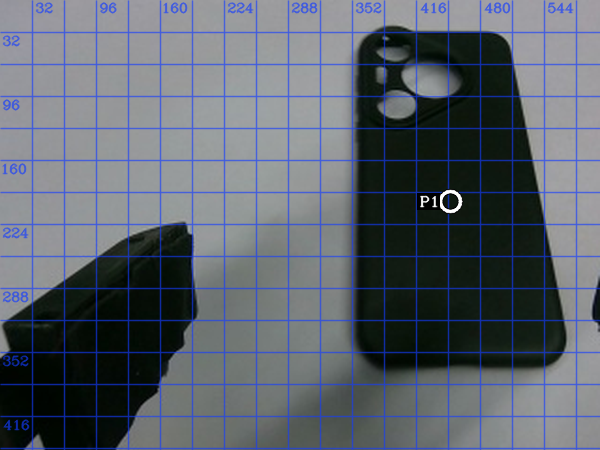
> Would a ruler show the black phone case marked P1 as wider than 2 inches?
Yes
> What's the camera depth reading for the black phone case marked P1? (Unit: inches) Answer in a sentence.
Measured from the camera, the black phone case marked P1 is 6.7 inches away.
